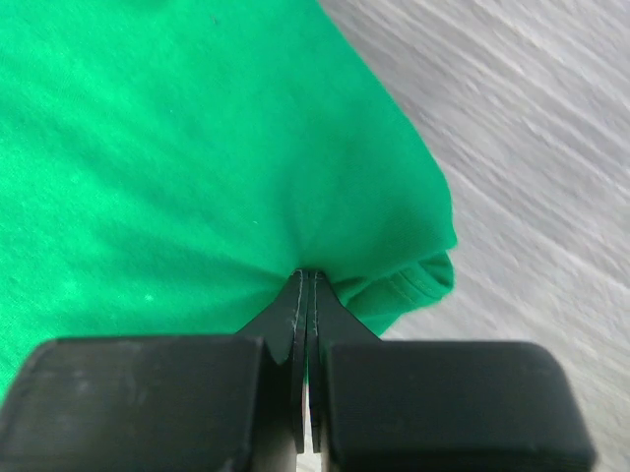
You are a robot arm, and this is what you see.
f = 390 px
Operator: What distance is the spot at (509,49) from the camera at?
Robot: 14.5 cm.
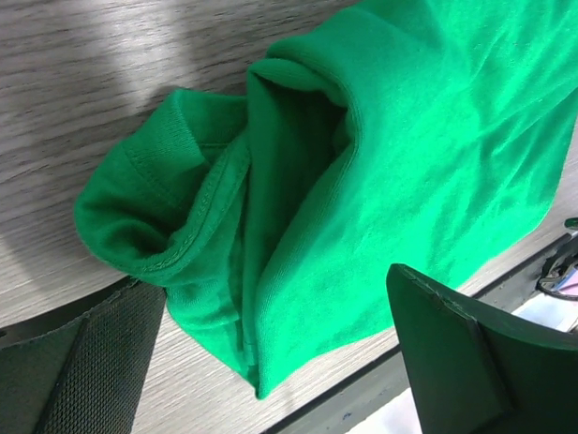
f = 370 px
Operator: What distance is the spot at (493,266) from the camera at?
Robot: 37.2 cm.
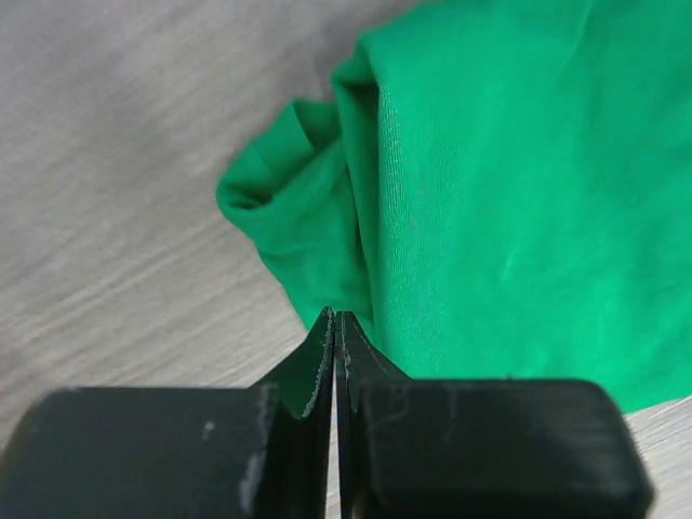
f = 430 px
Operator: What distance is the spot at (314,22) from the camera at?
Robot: 16.2 cm.
